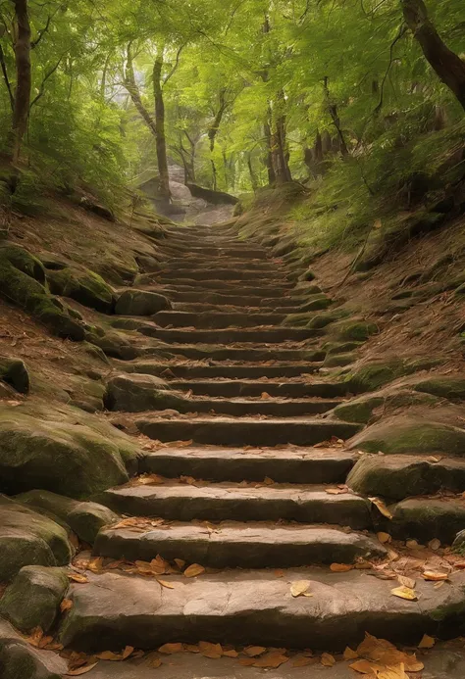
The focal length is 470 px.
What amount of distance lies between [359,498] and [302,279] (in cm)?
652

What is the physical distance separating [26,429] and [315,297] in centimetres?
590

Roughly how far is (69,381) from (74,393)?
0.65ft

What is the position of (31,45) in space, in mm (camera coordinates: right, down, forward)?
(-3188, -4677, 7410)

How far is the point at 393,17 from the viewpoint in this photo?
5.71m

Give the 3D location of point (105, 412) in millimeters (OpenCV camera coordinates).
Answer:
(-1313, 761, 4820)

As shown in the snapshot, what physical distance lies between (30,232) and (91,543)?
5689 millimetres

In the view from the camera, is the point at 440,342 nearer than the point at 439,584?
No

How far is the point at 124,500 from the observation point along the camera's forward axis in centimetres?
343

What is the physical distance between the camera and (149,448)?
4.31 m

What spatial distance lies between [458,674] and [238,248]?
433 inches

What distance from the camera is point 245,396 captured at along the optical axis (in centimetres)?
556

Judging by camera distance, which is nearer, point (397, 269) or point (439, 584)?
point (439, 584)

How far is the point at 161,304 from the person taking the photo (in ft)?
25.4

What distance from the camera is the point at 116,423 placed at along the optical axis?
4.60 meters

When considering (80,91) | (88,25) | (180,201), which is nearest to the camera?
(88,25)

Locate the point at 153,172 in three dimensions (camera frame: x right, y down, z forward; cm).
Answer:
(-481, -1015, 2838)

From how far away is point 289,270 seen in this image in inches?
402

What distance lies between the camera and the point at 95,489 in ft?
11.2

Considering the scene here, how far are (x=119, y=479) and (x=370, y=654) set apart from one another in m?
2.11

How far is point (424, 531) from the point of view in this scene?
3018 mm

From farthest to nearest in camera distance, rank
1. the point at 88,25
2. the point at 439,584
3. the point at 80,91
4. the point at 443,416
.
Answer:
the point at 80,91, the point at 88,25, the point at 443,416, the point at 439,584
